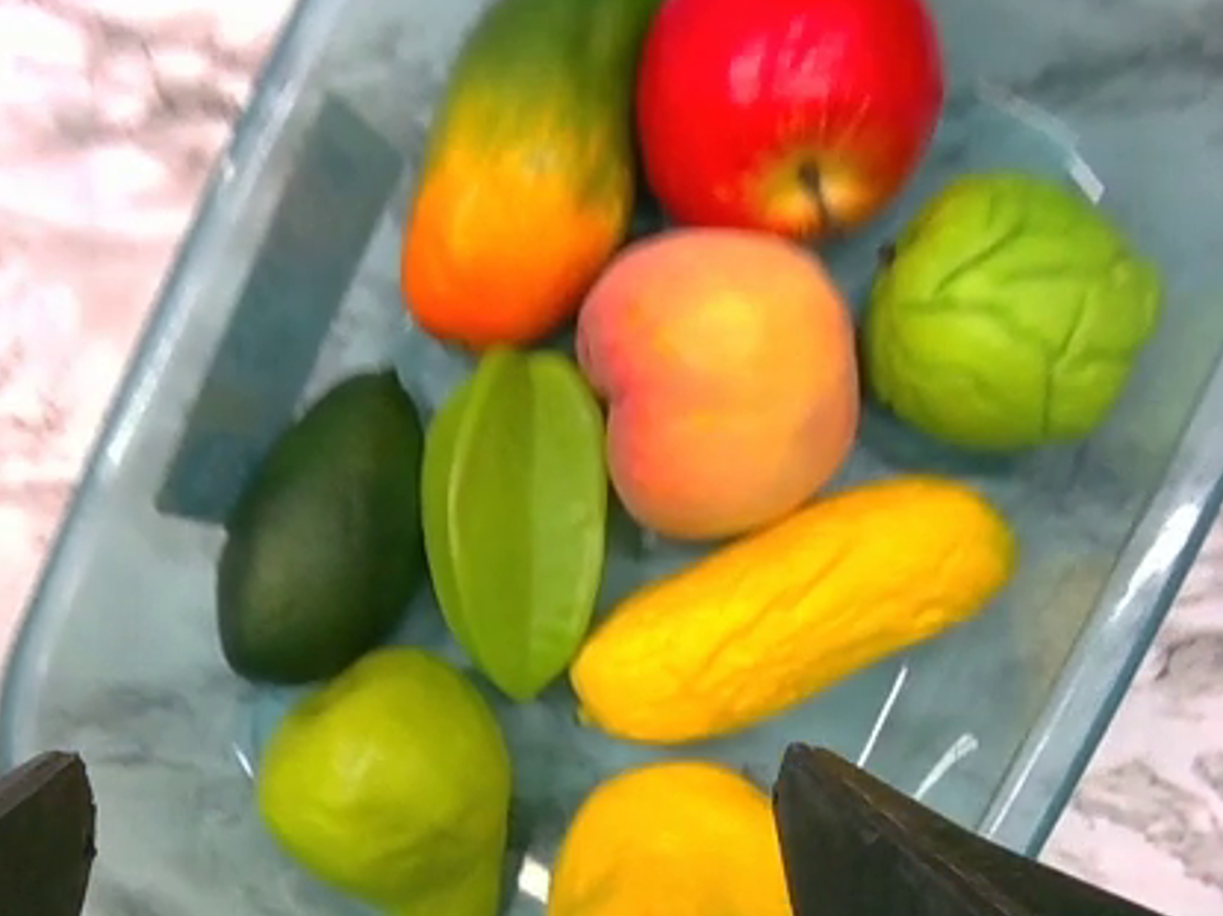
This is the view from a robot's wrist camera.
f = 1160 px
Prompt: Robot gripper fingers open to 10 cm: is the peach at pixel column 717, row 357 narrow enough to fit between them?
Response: Yes.

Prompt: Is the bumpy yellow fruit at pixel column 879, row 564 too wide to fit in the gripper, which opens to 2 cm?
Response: Yes.

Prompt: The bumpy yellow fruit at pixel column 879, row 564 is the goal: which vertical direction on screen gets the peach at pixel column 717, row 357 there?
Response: Down.

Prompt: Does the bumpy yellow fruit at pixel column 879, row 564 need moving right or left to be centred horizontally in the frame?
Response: Left.

